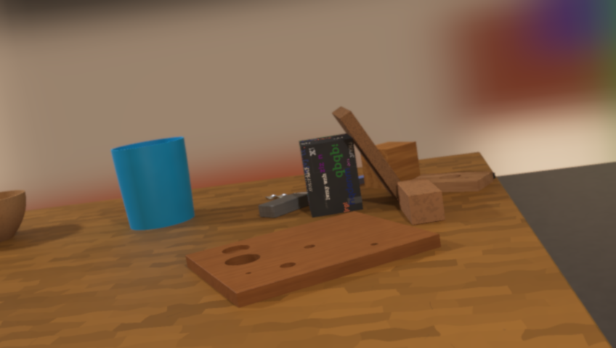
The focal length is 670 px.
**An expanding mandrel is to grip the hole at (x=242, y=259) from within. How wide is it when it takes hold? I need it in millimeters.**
32 millimeters.

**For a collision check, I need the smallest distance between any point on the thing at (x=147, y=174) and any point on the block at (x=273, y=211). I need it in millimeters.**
107 millimeters.

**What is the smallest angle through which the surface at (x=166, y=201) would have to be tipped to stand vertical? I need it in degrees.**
3°.

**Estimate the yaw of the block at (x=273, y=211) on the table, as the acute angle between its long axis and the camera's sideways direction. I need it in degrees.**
46°.

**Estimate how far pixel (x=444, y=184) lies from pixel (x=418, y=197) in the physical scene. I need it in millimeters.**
140 millimeters.

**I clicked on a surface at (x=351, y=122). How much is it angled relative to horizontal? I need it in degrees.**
90°.

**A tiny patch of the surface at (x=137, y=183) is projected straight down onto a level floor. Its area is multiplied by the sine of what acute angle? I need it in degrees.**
3°.

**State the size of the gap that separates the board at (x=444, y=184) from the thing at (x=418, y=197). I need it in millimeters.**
57 millimeters.

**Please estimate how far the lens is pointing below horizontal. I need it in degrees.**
9°.

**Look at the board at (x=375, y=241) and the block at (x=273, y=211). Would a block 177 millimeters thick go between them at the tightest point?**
Nope.

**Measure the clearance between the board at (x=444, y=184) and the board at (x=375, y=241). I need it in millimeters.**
128 millimeters.

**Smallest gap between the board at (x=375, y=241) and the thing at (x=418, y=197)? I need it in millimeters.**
26 millimeters.

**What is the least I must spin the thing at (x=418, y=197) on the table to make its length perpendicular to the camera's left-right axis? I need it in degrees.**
1°.

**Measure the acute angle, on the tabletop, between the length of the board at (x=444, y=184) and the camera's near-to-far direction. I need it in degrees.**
54°.

